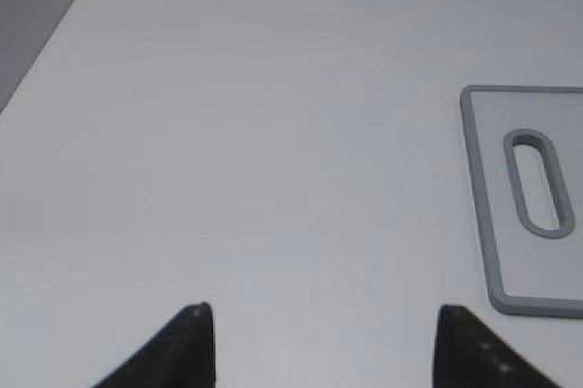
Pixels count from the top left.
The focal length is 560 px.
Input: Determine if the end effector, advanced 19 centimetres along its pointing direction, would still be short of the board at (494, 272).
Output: yes
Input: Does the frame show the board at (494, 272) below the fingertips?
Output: no
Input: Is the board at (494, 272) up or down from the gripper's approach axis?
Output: down
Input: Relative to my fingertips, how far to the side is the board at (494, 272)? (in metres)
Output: right 0.121
